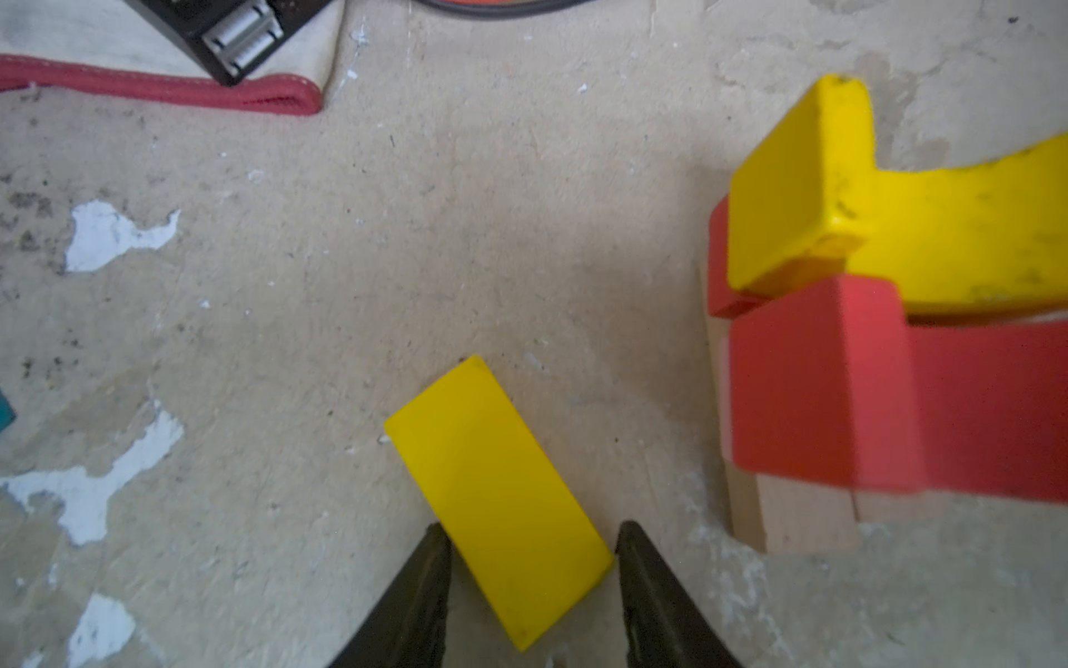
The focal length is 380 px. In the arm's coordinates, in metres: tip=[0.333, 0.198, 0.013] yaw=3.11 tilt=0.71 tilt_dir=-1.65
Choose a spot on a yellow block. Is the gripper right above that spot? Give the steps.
Yellow block: at (497, 497)
Going straight down, the gripper lands at: (528, 547)
Gap right in the picture ≈ -0.008 m
Gap up in the picture ≈ 0.012 m
Picture right, in the arm's axes = (cos(yaw), sin(yaw)) = (cos(3.11), sin(3.11)) = (-1.000, 0.032)
Picture up, in the arm's axes = (-sin(yaw), cos(yaw)) = (-0.032, -1.000)
Move = gap right · picture right + gap up · picture up = -0.008 · (-1.000, 0.032) + 0.012 · (-0.032, -1.000) = (0.008, -0.012) m
Target = tip + move = (0.333, 0.198) + (0.008, -0.012) = (0.341, 0.186) m
Distance to move = √(0.008² + (-0.012)²) = 0.014 m
Lined up (within 0.02 m)? 0.014 < 0.02, so yes
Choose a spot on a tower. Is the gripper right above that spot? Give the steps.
Tower: at (826, 382)
Going straight down, the gripper lands at: (528, 547)
Gap right in the picture ≈ 0.043 m
Gap up in the picture ≈ 0.032 m
Picture right, in the arm's axes = (cos(yaw), sin(yaw)) = (cos(3.11), sin(3.11)) = (-1.000, 0.032)
Picture up, in the arm's axes = (-sin(yaw), cos(yaw)) = (-0.032, -1.000)
Move = gap right · picture right + gap up · picture up = 0.043 · (-1.000, 0.032) + 0.032 · (-0.032, -1.000) = (-0.044, -0.031) m
Target = tip + move = (0.333, 0.198) + (-0.044, -0.031) = (0.289, 0.167) m
Distance to move = √((-0.044)² + (-0.031)²) = 0.054 m
Lined up (within 0.02 m)? 0.054 ≥ 0.02, so no
